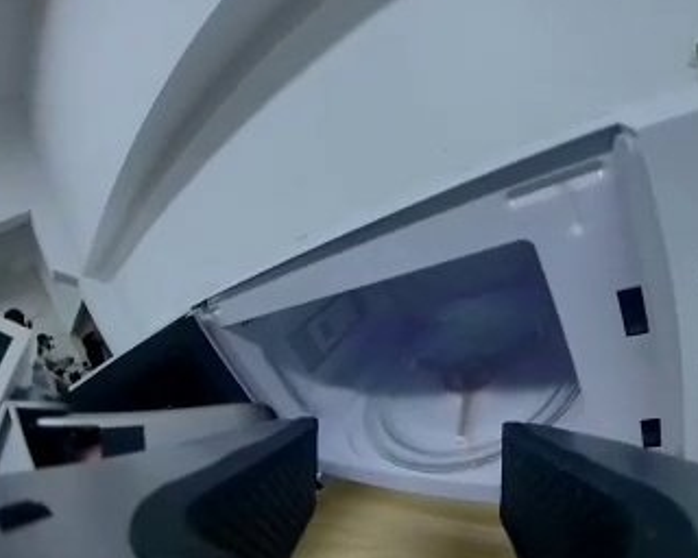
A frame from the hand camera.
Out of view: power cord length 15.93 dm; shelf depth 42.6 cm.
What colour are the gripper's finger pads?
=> The finger pads are black.
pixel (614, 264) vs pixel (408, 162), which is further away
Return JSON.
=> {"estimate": "pixel (408, 162)"}
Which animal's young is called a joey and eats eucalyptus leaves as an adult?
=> the koala
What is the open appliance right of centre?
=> a microwave
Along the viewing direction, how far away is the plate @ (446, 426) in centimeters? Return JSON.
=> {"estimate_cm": 28.9}
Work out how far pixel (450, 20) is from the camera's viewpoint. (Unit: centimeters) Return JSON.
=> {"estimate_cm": 44.6}
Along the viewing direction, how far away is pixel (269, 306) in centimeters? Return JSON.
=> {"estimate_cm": 23.8}
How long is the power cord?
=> 15.93 dm
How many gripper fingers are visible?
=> There are two gripper fingers.
